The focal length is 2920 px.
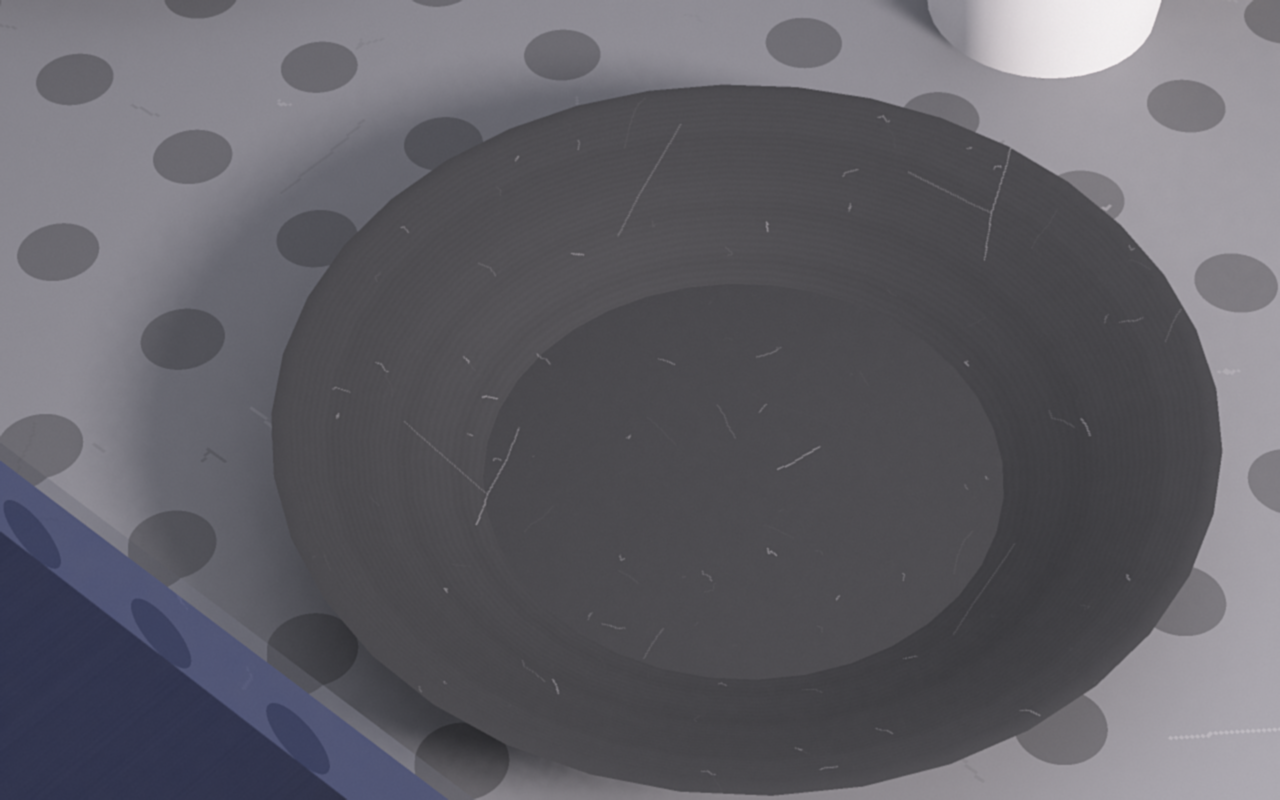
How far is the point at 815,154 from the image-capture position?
566 mm

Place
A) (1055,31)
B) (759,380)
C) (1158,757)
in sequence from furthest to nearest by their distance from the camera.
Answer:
(1055,31) → (759,380) → (1158,757)

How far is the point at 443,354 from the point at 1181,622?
0.468 ft

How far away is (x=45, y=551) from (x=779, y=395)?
0.142 metres

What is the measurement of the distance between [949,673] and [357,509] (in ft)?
0.348

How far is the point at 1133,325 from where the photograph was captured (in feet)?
1.746

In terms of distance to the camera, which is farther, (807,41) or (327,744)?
(807,41)

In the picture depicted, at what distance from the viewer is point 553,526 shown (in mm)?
521

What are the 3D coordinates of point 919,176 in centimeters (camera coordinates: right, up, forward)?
(5.4, 4.3, 56.1)

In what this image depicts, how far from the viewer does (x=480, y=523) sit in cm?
52.1

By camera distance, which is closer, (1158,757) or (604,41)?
(1158,757)

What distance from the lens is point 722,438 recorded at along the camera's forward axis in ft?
1.755

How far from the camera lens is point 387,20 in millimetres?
620

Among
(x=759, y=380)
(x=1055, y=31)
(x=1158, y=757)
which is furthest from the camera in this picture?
(x=1055, y=31)

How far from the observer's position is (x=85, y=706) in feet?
4.281

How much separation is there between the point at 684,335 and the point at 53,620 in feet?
2.475

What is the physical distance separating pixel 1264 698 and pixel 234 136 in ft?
0.778

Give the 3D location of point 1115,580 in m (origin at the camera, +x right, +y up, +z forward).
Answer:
(0.081, -0.031, 0.495)

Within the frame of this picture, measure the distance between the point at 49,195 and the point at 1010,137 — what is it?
0.194 meters

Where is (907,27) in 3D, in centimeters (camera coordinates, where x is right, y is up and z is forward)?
(5.6, 7.9, 61.7)

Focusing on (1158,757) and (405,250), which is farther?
(405,250)

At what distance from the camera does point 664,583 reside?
512mm

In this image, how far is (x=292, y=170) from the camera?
58.9 centimetres
